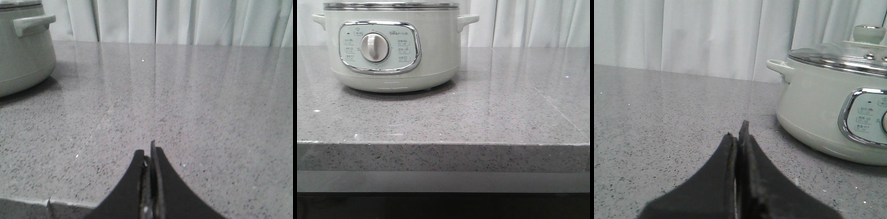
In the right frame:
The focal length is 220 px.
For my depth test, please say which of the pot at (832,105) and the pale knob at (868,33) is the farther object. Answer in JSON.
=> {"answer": "pale knob"}
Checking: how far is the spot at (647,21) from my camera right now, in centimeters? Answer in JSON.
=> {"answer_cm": 71.0}
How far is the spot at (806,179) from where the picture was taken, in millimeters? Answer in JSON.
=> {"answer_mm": 276}
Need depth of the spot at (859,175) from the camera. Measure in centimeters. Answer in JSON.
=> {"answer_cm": 29.9}
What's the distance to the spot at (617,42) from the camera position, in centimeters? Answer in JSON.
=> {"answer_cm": 73.6}
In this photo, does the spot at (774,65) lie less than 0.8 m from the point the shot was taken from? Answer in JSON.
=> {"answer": true}
